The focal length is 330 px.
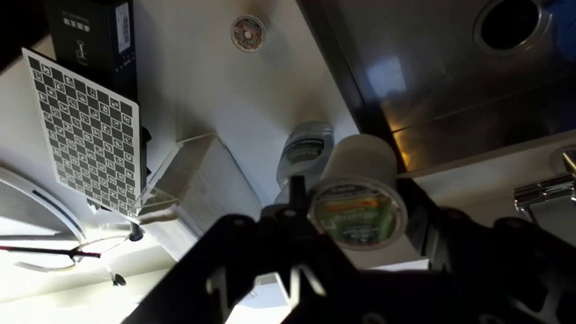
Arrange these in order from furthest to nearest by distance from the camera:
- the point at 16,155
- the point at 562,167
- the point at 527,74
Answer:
the point at 16,155
the point at 527,74
the point at 562,167

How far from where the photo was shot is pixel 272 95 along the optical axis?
1.788ft

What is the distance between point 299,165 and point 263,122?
0.158 metres

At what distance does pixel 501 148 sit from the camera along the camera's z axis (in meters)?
0.550

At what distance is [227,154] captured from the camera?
0.627 m

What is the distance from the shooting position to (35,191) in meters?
0.777

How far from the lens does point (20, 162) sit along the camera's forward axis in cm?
76.4

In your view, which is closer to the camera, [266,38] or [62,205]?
[266,38]

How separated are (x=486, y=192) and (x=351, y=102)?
0.295m

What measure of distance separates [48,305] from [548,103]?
54.78 inches

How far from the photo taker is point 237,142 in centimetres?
62.2

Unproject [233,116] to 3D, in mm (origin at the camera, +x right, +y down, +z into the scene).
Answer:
(-101, -84, 586)

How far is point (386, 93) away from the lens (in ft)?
2.298

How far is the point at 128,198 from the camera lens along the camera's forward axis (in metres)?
0.591

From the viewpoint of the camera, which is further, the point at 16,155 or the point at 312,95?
the point at 16,155

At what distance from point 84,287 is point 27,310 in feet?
0.781

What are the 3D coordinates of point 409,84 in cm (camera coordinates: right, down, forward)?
(24.5, -16.2, 67.8)

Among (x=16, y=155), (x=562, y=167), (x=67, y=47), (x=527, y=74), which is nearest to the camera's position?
(x=67, y=47)

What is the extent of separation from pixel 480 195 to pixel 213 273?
0.624 m

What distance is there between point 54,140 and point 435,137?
72.3 centimetres

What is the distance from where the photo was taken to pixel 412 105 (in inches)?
27.71

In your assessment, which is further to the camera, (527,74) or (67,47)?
(527,74)

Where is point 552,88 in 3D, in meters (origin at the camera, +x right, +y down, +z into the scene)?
(0.486, -0.139, 0.613)
